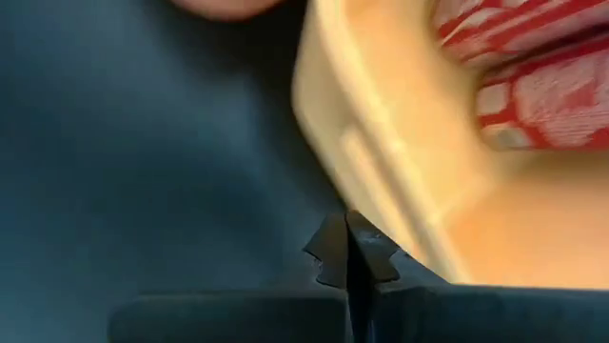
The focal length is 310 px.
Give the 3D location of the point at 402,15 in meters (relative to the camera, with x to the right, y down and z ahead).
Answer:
(0.064, -0.108, 0.213)

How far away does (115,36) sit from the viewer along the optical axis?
17.0 cm

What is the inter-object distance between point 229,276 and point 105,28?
0.16m

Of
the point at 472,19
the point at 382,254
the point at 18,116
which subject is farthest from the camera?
the point at 472,19

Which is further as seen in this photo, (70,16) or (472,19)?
(472,19)

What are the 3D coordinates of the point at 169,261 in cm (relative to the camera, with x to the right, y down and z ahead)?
(-8.2, 5.2, 18.0)

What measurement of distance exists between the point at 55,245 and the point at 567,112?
0.29 m

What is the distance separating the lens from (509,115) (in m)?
0.21

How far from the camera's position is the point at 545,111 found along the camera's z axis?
0.612ft

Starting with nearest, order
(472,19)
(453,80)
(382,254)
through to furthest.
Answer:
1. (382,254)
2. (472,19)
3. (453,80)

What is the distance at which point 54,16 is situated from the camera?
16.2cm

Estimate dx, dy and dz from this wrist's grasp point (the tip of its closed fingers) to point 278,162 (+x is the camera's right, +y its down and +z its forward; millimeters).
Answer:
(-30, -25, 86)

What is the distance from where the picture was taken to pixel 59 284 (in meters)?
0.17

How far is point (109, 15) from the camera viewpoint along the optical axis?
0.553 ft

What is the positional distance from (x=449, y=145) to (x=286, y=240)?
0.448ft

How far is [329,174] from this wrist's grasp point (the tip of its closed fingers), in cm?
9.5

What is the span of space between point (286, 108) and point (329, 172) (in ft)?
0.16

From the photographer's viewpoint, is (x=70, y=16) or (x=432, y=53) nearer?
(x=70, y=16)

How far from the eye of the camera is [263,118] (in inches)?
7.57

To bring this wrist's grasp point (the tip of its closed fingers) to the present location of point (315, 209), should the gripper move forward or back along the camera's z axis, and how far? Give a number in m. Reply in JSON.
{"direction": "forward", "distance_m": 0.094}

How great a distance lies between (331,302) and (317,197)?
0.17m

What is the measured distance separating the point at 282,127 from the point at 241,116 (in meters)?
0.03

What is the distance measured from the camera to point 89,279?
17.0 centimetres

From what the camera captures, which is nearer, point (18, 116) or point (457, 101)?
point (18, 116)

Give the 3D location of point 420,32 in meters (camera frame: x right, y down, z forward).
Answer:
(0.078, -0.098, 0.217)

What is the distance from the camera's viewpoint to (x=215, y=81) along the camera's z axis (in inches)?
7.26

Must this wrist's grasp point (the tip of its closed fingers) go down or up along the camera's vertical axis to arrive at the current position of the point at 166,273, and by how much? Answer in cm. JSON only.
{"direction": "down", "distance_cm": 4.1}
